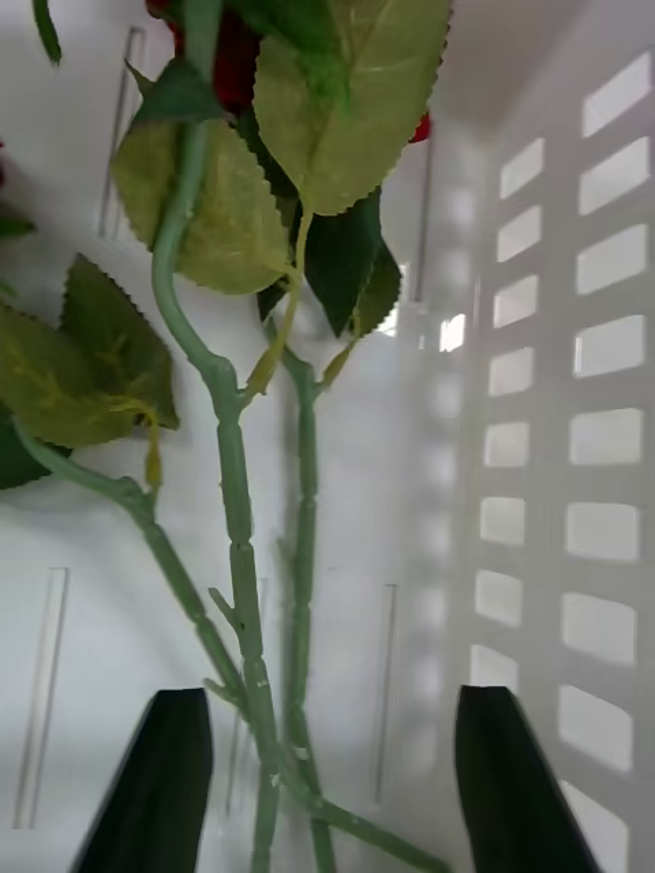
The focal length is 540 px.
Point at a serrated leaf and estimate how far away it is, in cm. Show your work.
Location: (122, 349)
Edges: (67, 278), (176, 426)
Size in the image = √((176 − 67)² + (426 − 278)²) = 184 px
True size ≈ 5.3 cm
Depth = focal length × true size / size in the image = 540 × 5.3 / 184 = 15.6 cm
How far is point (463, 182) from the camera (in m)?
0.214
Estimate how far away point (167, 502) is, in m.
0.168
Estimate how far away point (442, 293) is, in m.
0.208
